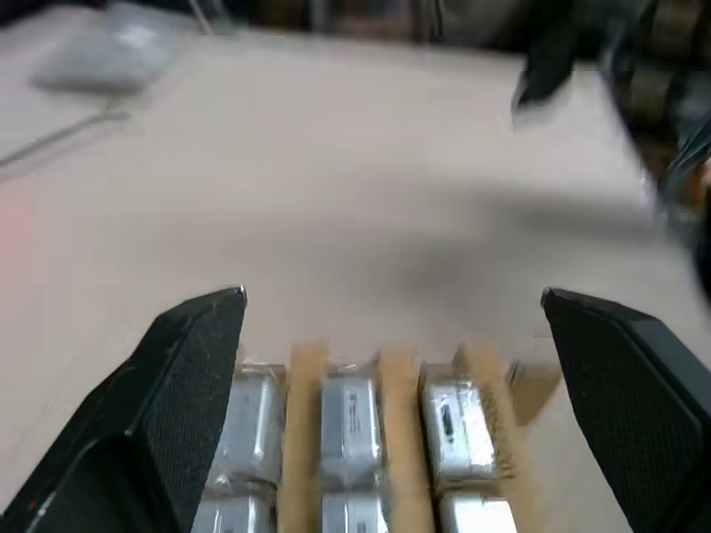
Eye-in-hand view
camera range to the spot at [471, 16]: 0.810 m
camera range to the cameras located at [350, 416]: 0.188 m
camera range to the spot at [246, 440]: 0.177 m
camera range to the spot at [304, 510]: 0.168 m
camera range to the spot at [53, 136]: 0.428 m
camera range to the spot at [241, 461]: 0.172 m
